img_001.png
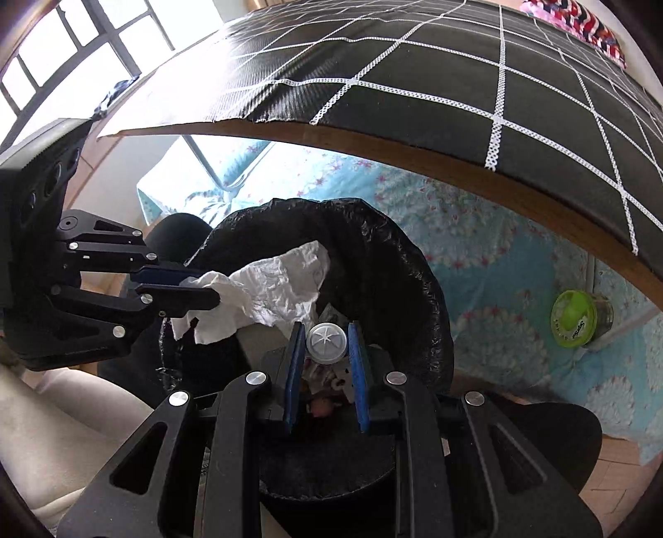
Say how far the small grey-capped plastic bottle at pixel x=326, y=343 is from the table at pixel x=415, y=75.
Roughly 11.8 centimeters
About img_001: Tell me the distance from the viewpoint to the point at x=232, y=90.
Roughly 9.3 centimeters
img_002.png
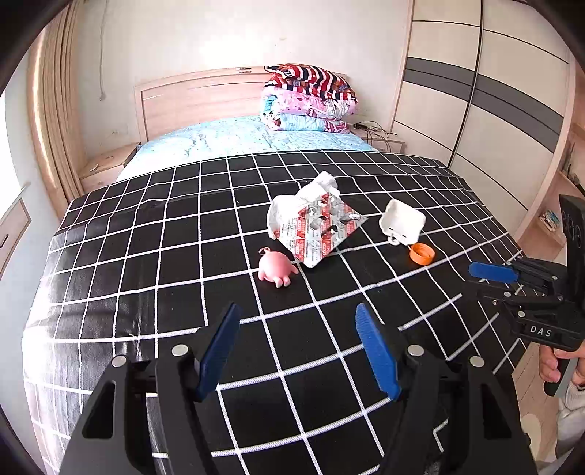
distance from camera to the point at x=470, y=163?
Roughly 132.8 centimeters
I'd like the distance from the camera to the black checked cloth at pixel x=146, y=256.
Roughly 20.7 centimeters
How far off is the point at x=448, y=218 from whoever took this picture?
Roughly 31.7 centimeters
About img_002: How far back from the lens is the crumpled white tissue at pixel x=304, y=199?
Roughly 26.0 centimeters
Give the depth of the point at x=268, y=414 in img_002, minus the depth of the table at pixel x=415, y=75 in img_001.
6.0 centimeters
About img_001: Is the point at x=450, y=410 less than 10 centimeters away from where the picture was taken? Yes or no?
Yes
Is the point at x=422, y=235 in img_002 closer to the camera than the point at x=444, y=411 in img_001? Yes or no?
No
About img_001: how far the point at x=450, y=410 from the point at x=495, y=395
Roughly 27.0 centimeters
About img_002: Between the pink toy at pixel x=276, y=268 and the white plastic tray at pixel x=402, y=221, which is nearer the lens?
The pink toy
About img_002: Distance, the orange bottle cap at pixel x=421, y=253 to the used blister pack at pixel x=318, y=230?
Roughly 12.8 centimeters
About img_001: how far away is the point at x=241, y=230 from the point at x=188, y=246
Roughly 17.5 centimeters
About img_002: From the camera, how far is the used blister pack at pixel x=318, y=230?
Roughly 23.7 centimeters
